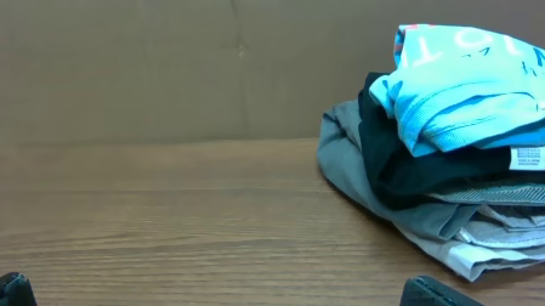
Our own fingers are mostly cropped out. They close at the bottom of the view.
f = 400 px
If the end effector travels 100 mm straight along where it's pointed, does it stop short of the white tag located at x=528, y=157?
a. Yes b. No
a. Yes
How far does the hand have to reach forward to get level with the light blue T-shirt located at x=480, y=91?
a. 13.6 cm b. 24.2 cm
b. 24.2 cm
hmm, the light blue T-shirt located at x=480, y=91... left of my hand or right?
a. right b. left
a. right
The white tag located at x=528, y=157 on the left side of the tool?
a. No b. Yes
a. No
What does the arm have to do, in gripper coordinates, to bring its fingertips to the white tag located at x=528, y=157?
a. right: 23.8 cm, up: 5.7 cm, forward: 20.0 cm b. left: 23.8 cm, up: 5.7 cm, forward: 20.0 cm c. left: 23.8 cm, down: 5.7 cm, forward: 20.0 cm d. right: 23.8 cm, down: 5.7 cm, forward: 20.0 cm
d. right: 23.8 cm, down: 5.7 cm, forward: 20.0 cm
